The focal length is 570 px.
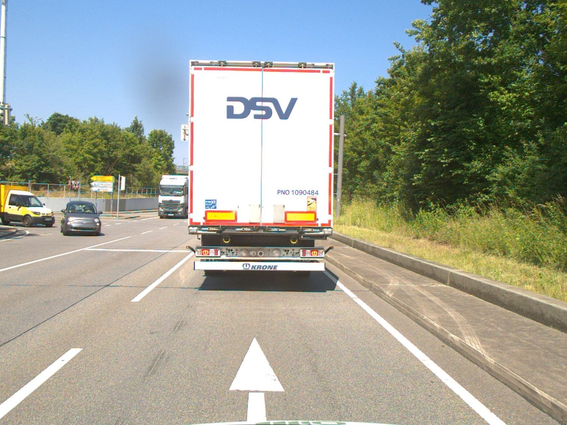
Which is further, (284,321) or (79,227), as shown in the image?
(79,227)

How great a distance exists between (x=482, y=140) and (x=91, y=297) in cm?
1305

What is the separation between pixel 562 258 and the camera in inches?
419

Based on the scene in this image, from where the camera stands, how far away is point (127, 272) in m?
12.9

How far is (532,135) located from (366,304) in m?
9.72

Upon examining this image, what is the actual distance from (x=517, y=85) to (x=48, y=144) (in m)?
56.4

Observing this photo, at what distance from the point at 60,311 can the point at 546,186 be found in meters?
11.5

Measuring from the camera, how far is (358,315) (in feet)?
26.9

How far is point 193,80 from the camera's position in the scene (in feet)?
32.5

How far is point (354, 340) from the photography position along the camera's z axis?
674 cm

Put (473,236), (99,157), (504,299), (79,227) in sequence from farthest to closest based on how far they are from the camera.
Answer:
1. (99,157)
2. (79,227)
3. (473,236)
4. (504,299)

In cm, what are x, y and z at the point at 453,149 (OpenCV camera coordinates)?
(556, -198, 1889)

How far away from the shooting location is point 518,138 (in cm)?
1631

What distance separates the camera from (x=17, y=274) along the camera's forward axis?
12.1 metres

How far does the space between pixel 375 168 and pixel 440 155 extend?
14.8 m

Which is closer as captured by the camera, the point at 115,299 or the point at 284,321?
the point at 284,321

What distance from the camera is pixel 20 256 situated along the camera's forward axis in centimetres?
1607

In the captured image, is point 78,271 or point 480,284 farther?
point 78,271

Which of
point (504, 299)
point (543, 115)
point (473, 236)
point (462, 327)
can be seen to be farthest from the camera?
point (543, 115)

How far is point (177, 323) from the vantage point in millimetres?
7534

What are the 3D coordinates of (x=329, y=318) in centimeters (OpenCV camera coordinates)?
(65, 142, 811)

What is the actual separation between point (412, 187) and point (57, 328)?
17.5 meters

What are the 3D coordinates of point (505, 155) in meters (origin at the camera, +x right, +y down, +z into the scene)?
(6.42, -1.58, 16.72)
